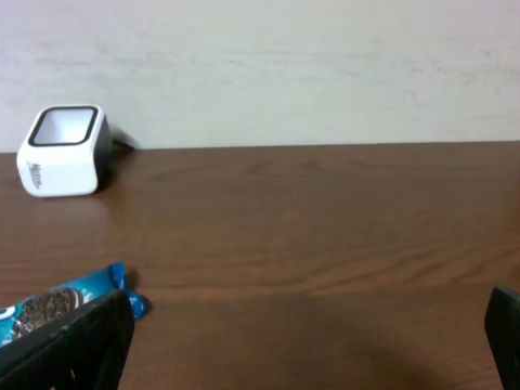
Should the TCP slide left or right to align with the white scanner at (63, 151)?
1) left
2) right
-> 1
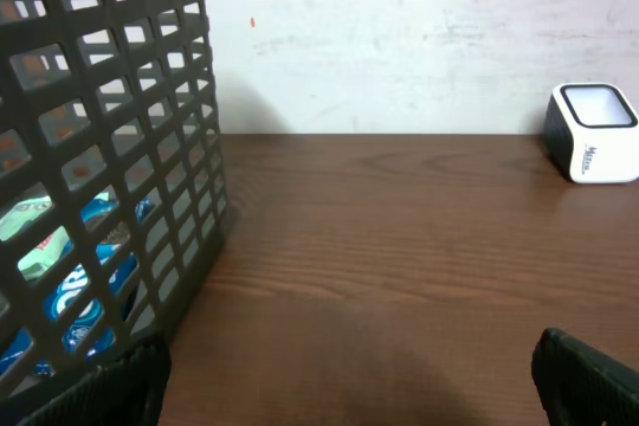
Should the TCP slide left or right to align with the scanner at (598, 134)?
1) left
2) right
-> 2
